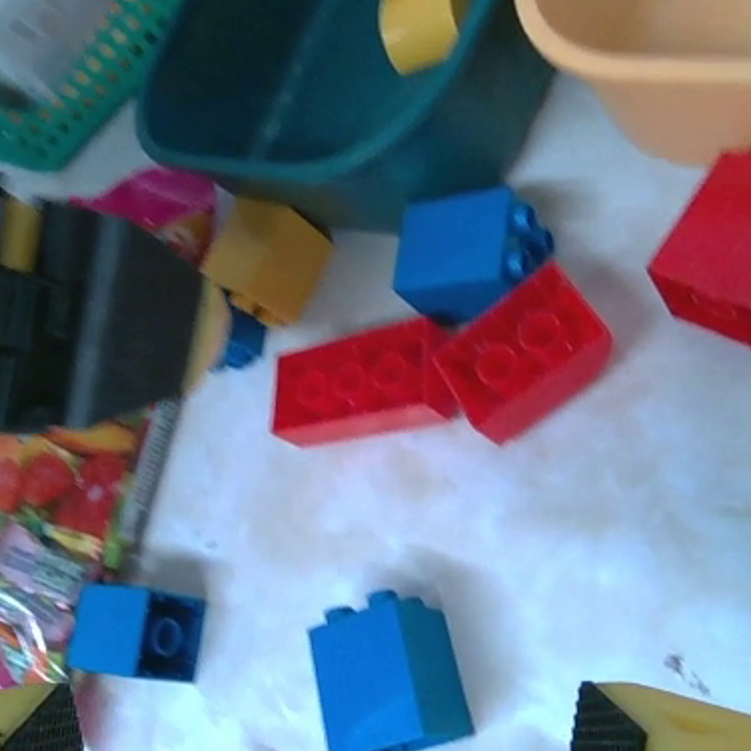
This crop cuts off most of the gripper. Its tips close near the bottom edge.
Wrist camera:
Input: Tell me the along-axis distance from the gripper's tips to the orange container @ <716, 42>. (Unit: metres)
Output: 0.209
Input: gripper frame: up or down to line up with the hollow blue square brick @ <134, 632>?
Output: down
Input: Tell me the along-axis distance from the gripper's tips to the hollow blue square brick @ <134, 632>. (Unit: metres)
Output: 0.153
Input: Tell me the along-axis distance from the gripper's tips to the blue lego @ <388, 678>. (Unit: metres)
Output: 0.097
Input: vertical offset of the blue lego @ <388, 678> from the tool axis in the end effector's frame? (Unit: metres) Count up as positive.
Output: -0.086
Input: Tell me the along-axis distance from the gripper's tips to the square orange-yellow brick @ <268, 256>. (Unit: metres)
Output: 0.236
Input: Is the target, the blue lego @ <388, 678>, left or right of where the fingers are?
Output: right
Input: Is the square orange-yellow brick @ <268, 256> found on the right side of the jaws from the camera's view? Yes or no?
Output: no
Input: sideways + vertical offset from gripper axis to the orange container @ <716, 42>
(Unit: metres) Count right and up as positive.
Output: 0.126, 0.075
